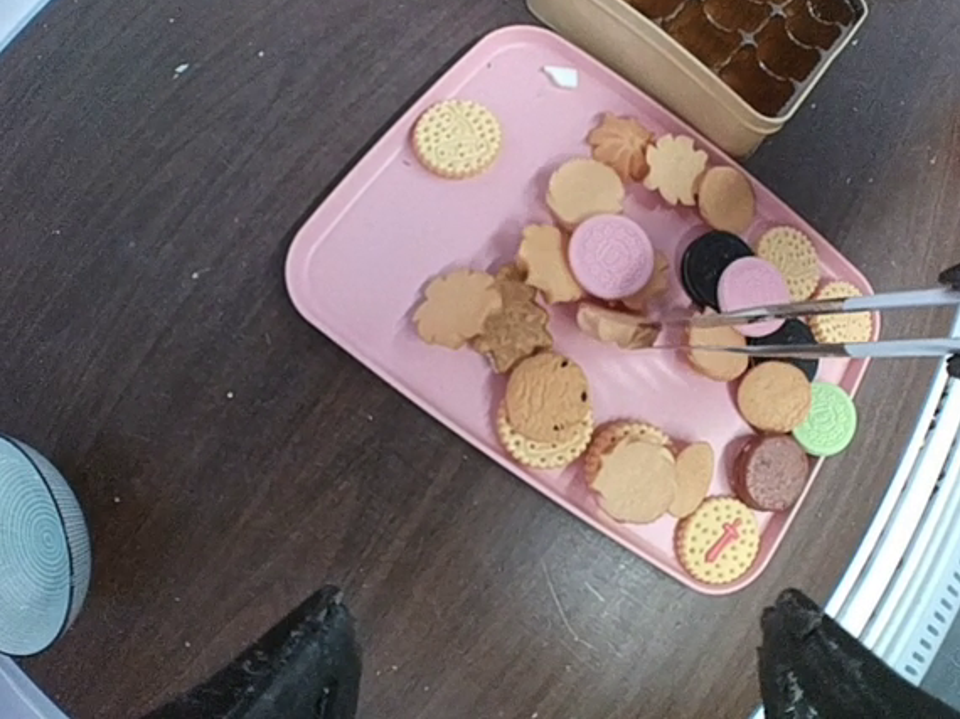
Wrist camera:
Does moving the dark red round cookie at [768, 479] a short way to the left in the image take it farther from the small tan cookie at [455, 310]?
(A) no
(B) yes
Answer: A
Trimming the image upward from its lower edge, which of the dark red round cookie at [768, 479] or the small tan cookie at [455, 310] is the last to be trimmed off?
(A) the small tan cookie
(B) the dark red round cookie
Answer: A
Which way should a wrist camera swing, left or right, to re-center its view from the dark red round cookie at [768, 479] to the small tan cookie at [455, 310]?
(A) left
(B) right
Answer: A
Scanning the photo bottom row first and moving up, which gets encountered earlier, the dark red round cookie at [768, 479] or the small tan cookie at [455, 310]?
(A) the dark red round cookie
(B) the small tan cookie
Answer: A
